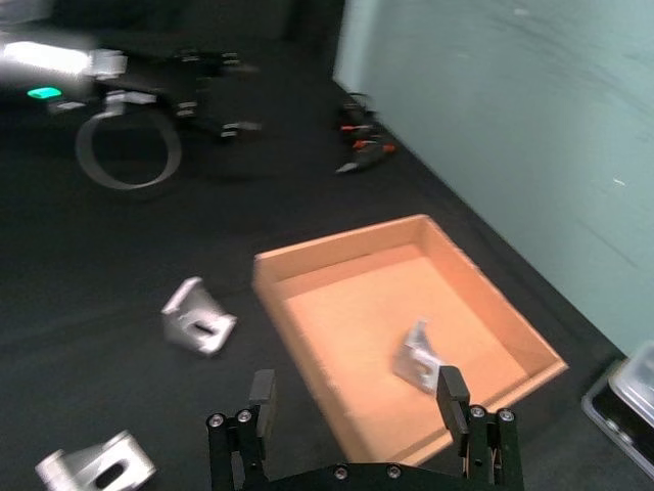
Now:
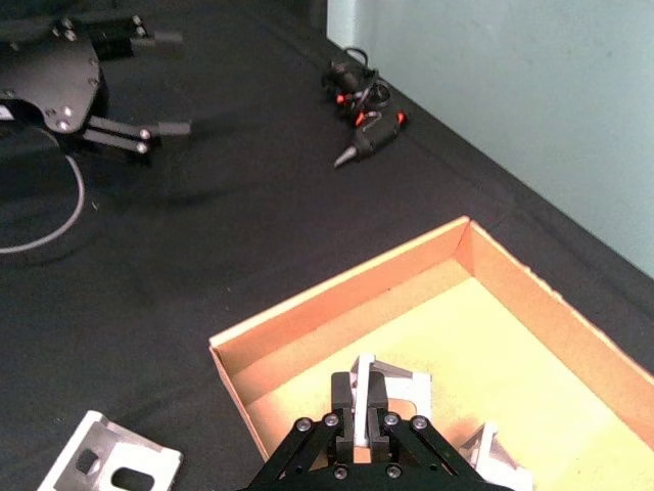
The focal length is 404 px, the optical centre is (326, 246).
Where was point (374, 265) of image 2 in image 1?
[362, 231]
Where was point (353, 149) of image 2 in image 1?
[352, 164]
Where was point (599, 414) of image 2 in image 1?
[489, 341]
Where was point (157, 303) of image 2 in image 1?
[216, 238]
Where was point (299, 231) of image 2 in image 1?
[311, 211]
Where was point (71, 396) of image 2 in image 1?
[163, 280]
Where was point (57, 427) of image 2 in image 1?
[157, 295]
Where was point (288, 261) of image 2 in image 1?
[303, 227]
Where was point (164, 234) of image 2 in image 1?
[219, 198]
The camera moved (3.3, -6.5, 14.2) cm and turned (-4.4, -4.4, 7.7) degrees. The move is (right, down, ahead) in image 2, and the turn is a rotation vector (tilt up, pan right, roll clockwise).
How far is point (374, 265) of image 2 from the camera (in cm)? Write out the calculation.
Match in image 1: (362, 231)
Lens distortion: small
With the camera's turn undone = (362, 231) rotated by (4.4, 4.4, -7.7) degrees = (389, 193)
Disparity in y = 193 − 265 = -72 px
Pixels from centre = 193 − 246 = -53 px
Depth = (focal length × move down − pixels from centre × move ahead) / disparity = (404 × (-6.5) − (-53) × 14.2) / (-72) = (-2626 − (-752.6)) / (-72) = -1873.4 / (-72) = 26.0 cm
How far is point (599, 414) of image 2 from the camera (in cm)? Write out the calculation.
Match in image 1: (489, 341)
Lens distortion: small
With the camera's turn undone = (489, 341) rotated by (4.4, 4.4, -7.7) degrees = (533, 286)
Disparity in y = 286 − 414 = -128 px
Pixels from centre = 286 − 246 = 40 px
Depth = (focal length × move down − pixels from centre × move ahead) / disparity = (404 × (-6.5) − 40 × 14.2) / (-128) = (-2626 − 568) / (-128) = -3194 / (-128) = 25.0 cm
